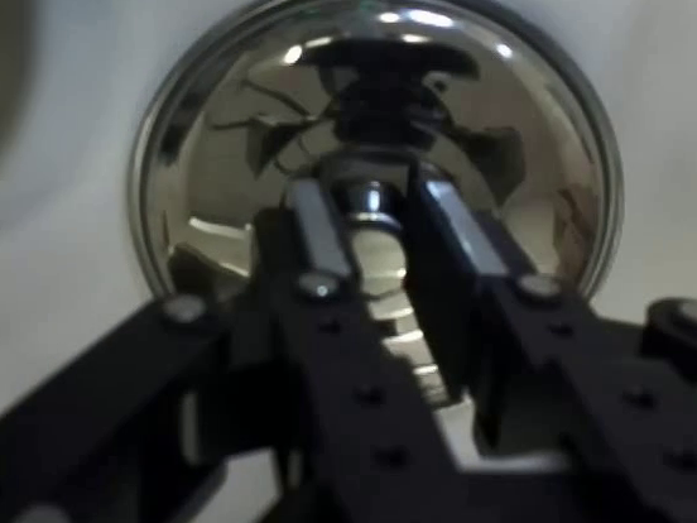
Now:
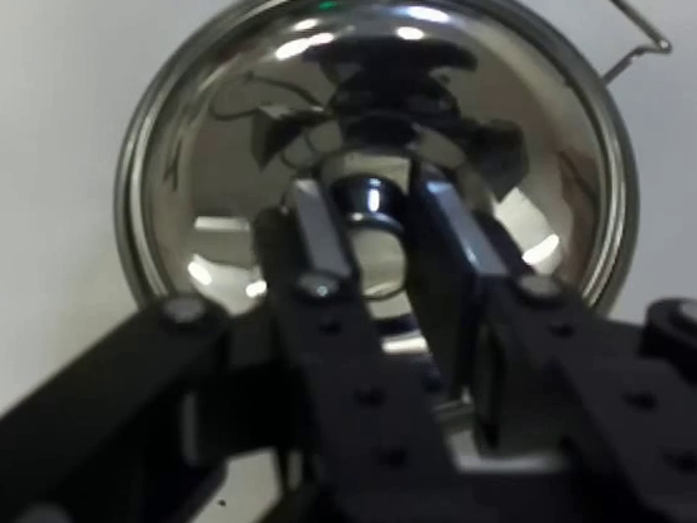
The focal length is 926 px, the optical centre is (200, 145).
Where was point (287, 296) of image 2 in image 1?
on the gripper
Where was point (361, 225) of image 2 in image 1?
moved
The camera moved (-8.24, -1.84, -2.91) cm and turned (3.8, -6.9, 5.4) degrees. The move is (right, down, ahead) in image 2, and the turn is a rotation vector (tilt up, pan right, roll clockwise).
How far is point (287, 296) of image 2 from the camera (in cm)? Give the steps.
In image 1: it moves with the camera, so can't triangulate
Depth ≈ 12.7 cm
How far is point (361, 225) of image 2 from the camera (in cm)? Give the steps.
In image 1: it moved, so can't triangulate
Depth ≈ 17.2 cm
